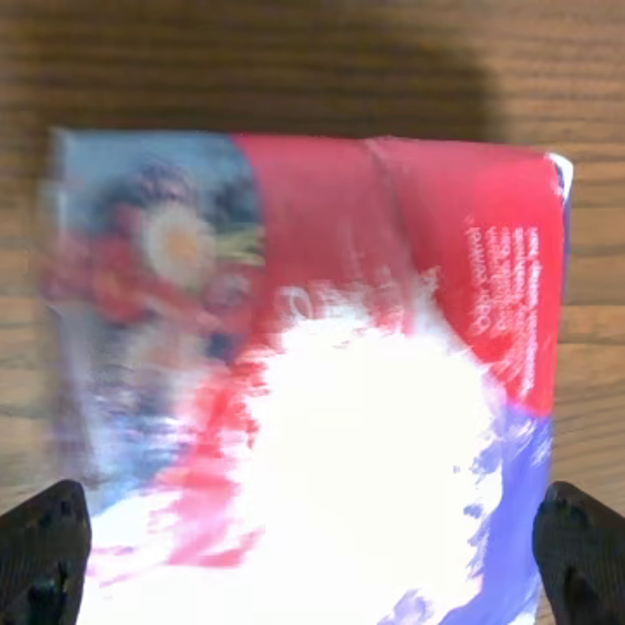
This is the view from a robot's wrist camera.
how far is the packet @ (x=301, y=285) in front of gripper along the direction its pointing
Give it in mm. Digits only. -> 35
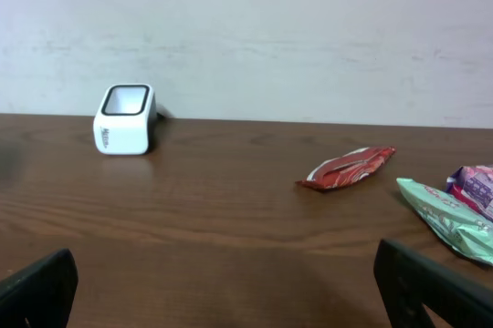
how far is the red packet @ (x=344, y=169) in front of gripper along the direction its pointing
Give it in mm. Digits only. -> 292
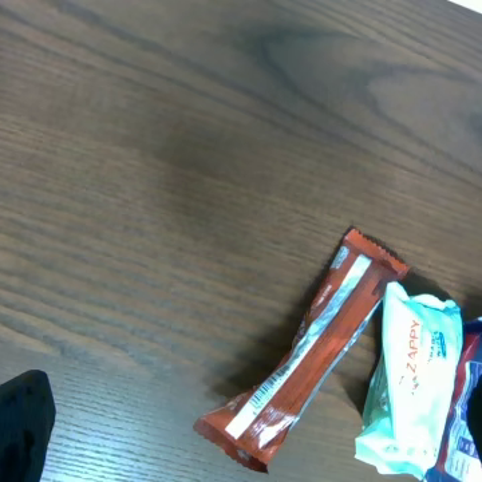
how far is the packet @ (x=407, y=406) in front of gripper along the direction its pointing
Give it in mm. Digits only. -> 122
